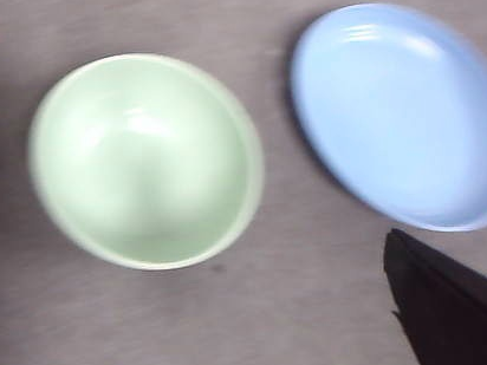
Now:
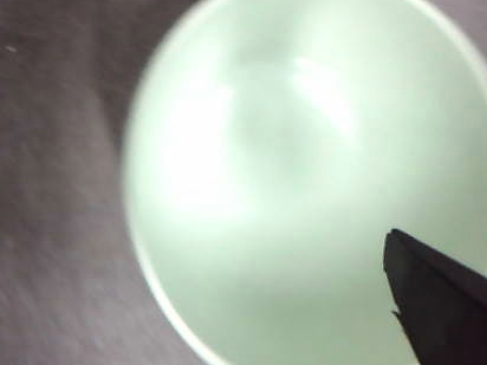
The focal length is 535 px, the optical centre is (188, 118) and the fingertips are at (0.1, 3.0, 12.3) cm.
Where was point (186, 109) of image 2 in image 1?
[71, 137]
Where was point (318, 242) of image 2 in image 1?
[161, 208]
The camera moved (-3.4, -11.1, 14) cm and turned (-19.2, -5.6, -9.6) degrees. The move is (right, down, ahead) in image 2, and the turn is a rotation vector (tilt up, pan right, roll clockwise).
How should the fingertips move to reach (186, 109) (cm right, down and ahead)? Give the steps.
Same point in image 1: (71, 137)
Lens distortion: small
Without the rotation = (71, 137) rotated by (19.2, 5.6, 9.6) degrees = (134, -62)
Parallax in y = -62 − 109 = -171 px
Pixels from centre = -62 − 118 = -180 px
Depth = (focal length × move down − pixels from centre × move ahead) ÷ parallax = (535 × (-11.1) − (-180) × 14) ÷ (-171) = (-5938.5 − (-2520)) ÷ (-171) = -3418.5 ÷ (-171) = 20.0 cm
Right of the camera = (x − centre x) × depth ÷ focal length = (186 − 188) × 20.0 ÷ 535 = -0.1 cm
Down from the camera = (y − centre y) × depth ÷ focal length = (109 − 118) × 20.0 ÷ 535 = -0.3 cm
From the fingertips = (right, down, depth) − fingertips = (-0.1, -0.3, 20.0) − (0.1, 3.0, 12.3) = (-0.2, -3.3, 7.7) cm
Between the fingers? no
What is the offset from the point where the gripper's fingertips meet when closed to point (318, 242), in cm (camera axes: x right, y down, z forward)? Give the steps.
Same point in image 1: (161, 208)
Lens distortion: small
Without the rotation = (161, 208) rotated by (19.2, 5.6, 9.6) degrees = (214, 26)
Parallax in y = 26 − 242 = -216 px
Pixels from centre = 26 − 118 = -92 px
Depth = (focal length × move down − pixels from centre × move ahead) ÷ parallax = (535 × (-11.1) − (-92) × 14) ÷ (-216) = (-5938.5 − (-1288)) ÷ (-216) = -4650.5 ÷ (-216) = 21.5 cm
Right of the camera = (x − centre x) × depth ÷ focal length = (318 − 188) × 21.5 ÷ 535 = 5.2 cm
Down from the camera = (y − centre y) × depth ÷ focal length = (242 − 118) × 21.5 ÷ 535 = 5.0 cm
From the fingertips = (right, down, depth) − fingertips = (5.2, 5.0, 21.5) − (0.1, 3.0, 12.3) = (5.1, 2.0, 9.2) cm
Between the fingers? no
